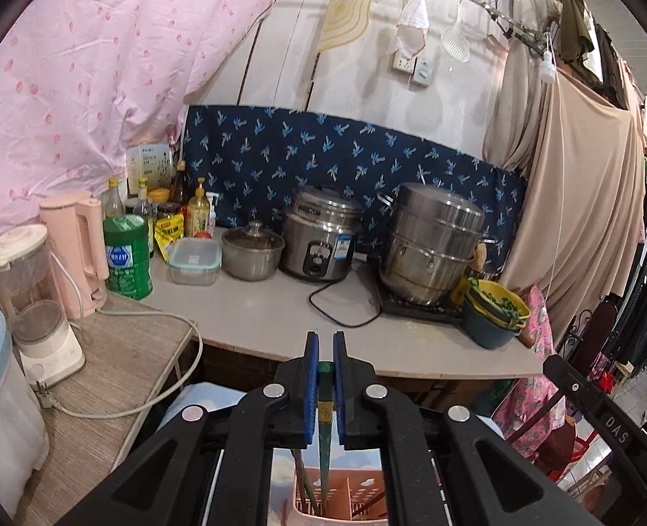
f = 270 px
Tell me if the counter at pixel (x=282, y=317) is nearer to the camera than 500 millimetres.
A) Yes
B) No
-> B
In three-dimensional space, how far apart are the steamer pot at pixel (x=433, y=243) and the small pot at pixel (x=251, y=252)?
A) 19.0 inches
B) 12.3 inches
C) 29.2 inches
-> A
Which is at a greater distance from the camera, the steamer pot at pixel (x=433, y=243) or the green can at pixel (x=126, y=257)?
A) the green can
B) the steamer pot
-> B
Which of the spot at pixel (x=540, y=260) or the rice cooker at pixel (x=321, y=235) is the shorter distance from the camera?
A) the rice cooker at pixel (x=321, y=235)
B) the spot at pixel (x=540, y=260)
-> A
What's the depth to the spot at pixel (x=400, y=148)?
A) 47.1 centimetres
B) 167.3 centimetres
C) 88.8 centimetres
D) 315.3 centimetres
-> C
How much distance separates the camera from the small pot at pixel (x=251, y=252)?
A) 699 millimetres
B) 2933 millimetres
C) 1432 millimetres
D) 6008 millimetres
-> A
